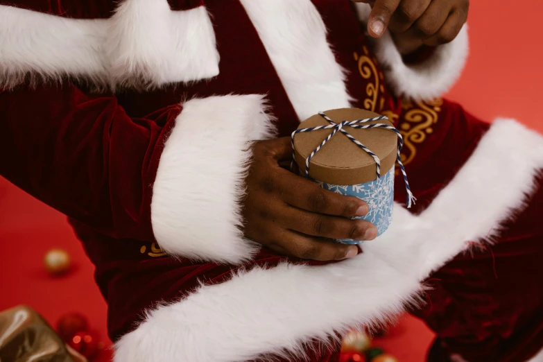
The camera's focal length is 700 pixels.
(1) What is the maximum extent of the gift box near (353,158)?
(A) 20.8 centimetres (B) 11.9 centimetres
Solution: (B)
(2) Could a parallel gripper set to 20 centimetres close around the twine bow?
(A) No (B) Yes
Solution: (B)
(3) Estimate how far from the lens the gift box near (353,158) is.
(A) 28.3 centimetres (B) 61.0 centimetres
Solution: (B)
